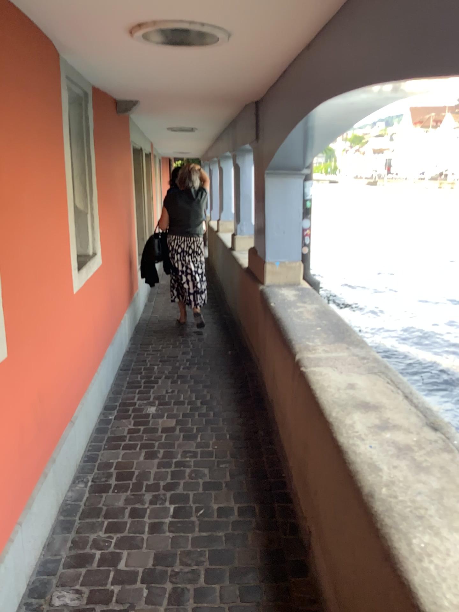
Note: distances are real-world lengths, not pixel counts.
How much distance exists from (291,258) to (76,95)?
194 centimetres

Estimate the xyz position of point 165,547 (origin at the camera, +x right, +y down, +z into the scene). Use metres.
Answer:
(-0.26, 1.01, 2.03)

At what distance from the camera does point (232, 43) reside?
210cm

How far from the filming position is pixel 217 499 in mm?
2342

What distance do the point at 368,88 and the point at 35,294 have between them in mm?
1420

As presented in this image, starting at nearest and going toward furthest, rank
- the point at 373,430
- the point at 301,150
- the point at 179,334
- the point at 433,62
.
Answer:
the point at 433,62, the point at 373,430, the point at 301,150, the point at 179,334

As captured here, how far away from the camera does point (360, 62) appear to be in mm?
1455

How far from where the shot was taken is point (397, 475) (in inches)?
55.2

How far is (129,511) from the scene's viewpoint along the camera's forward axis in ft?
7.38

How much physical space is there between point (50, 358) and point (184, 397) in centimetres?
145

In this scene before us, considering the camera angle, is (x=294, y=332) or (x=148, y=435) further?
(x=148, y=435)

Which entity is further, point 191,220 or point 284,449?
point 191,220

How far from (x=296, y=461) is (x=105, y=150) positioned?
245 centimetres

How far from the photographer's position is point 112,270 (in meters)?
3.95

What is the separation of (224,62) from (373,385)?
168 cm

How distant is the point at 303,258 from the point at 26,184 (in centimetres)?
263

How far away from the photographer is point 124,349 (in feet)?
14.2

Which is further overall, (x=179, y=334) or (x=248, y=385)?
(x=179, y=334)

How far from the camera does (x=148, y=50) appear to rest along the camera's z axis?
2195 millimetres

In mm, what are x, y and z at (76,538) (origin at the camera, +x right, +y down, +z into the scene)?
(-634, 995, 2080)

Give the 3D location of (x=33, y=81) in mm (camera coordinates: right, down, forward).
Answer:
(-726, -811, 1856)

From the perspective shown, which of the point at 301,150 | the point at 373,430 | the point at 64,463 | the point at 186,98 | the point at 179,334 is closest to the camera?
the point at 373,430

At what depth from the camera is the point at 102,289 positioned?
3.46 metres
